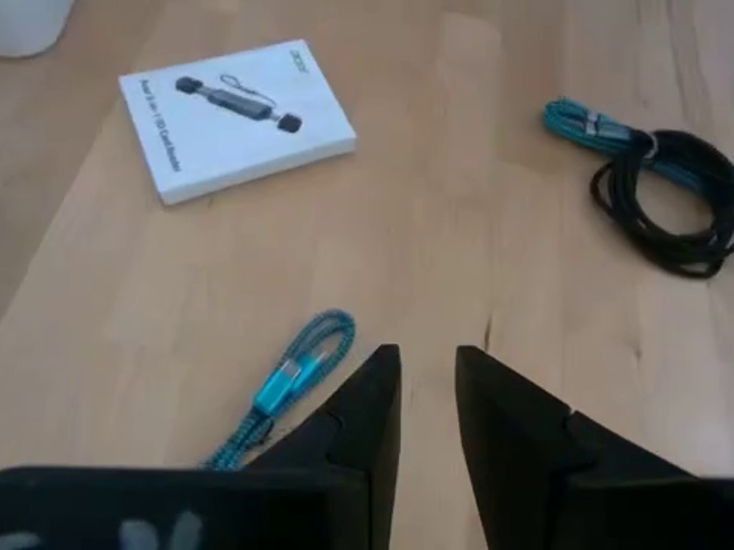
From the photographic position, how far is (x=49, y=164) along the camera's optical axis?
26.8 centimetres

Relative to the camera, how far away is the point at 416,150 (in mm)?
308

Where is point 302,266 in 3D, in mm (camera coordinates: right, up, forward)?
(-35, 4, 263)

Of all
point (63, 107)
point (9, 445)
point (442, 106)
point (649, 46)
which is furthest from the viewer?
point (649, 46)

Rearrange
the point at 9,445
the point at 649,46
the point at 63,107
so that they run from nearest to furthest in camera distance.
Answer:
the point at 9,445
the point at 63,107
the point at 649,46

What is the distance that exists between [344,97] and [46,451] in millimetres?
251

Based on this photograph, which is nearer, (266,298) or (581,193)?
(266,298)

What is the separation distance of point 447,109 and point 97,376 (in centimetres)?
25.6

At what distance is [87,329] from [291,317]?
96 mm

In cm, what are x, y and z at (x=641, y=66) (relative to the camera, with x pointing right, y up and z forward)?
(20.8, 15.9, 37.5)

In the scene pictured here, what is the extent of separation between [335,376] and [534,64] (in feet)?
0.884

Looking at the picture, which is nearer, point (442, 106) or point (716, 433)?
point (716, 433)

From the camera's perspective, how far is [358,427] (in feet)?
0.221

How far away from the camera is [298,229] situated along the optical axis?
0.273m

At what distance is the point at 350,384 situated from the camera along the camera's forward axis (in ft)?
0.273

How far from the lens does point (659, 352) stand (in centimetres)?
27.3

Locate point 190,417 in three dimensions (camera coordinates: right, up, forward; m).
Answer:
(-0.080, -0.065, 0.223)

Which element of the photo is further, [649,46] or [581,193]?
[649,46]

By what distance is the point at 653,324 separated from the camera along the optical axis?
0.918 feet

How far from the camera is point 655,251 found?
11.64 inches

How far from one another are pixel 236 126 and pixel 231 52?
79mm

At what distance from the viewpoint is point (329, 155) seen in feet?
0.952
